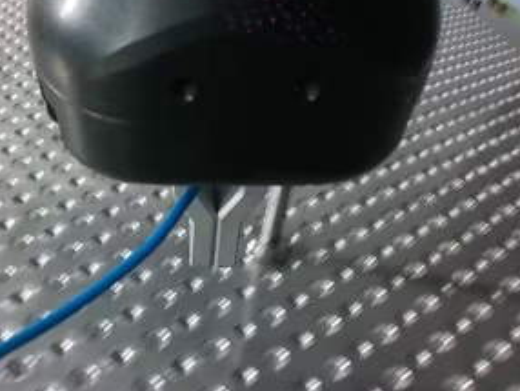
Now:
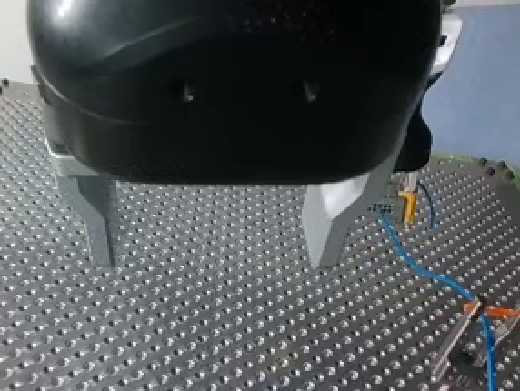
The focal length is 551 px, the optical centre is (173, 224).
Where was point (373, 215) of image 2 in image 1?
hidden
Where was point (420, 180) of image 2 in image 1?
hidden
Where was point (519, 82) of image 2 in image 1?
out of view
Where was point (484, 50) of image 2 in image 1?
out of view
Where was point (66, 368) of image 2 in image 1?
out of view
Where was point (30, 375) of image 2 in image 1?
out of view
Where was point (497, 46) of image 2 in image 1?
out of view
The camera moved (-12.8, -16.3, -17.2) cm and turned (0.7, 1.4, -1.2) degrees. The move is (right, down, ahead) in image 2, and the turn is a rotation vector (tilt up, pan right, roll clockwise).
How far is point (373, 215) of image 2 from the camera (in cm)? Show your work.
Same point in image 1: hidden, so can't triangulate
Estimated depth ≈ 68.1 cm
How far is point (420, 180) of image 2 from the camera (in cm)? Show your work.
Same point in image 1: hidden, so can't triangulate
Estimated depth ≈ 76.8 cm
